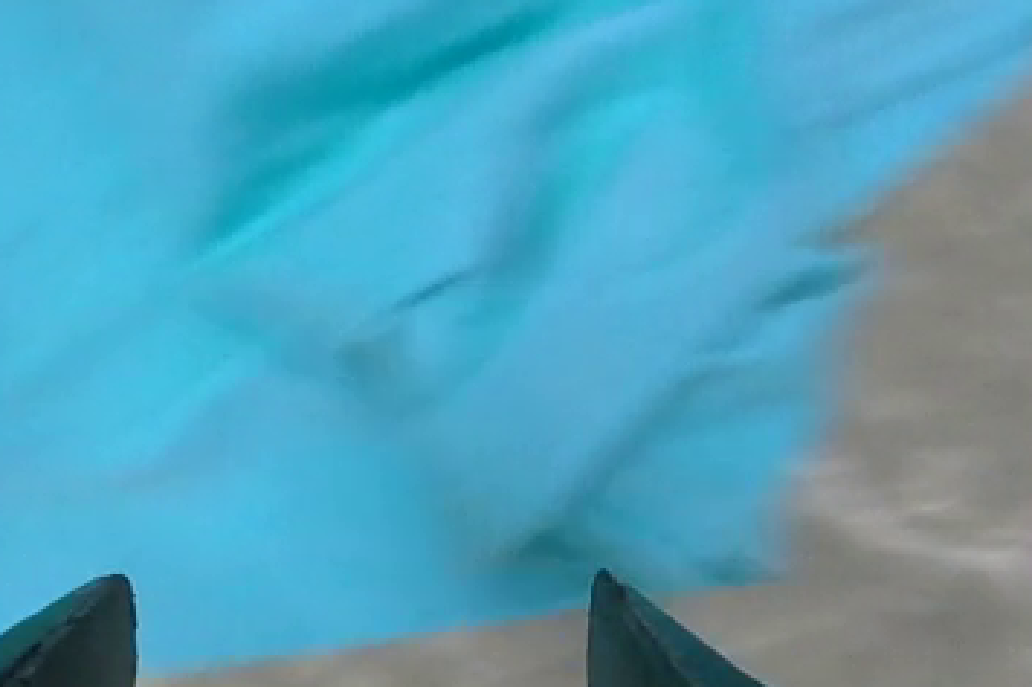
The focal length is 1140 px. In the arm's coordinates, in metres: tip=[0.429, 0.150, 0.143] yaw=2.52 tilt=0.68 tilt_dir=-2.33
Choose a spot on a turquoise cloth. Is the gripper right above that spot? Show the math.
Turquoise cloth: pixel (288, 201)
Where the gripper would land: (316, 433)
Gap right in the picture ≈ -0.007 m
Gap up in the picture ≈ 0.056 m
Picture right, in the arm's axes = (cos(yaw), sin(yaw)) = (cos(2.52), sin(2.52)) = (-0.813, 0.582)
Picture up, in the arm's axes = (-sin(yaw), cos(yaw)) = (-0.582, -0.813)
Move = gap right × picture right + gap up × picture up = -0.007 × (-0.813, 0.582) + 0.056 × (-0.582, -0.813) = (-0.027, -0.050) m
Target = tip + move = (0.429, 0.150) + (-0.027, -0.050) = (0.402, 0.100) m
Length of the move = √((-0.027)² + (-0.050)²) = 0.057 m
Lined up (within 0.02 m)? 0.057 ≥ 0.02, so no
